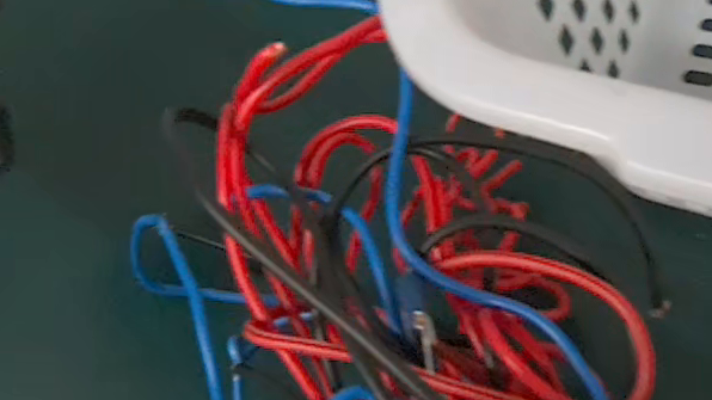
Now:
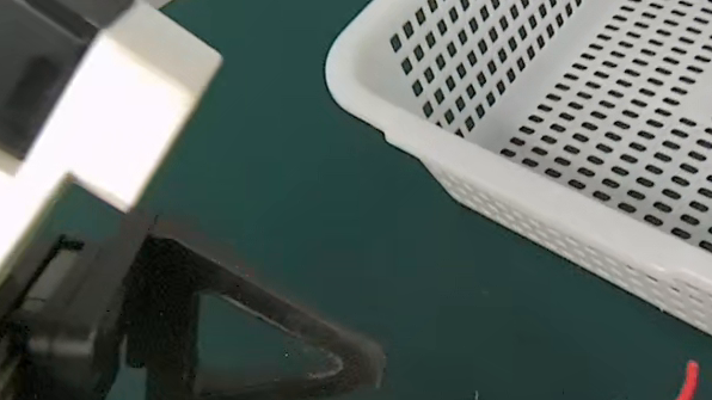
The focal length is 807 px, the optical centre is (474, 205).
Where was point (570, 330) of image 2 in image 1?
out of view
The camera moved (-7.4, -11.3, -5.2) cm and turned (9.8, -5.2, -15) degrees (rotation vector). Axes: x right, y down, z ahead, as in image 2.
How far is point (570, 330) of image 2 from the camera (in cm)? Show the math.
Match in image 1: out of view, so can't triangulate
Depth by eye ~ 39.7 cm
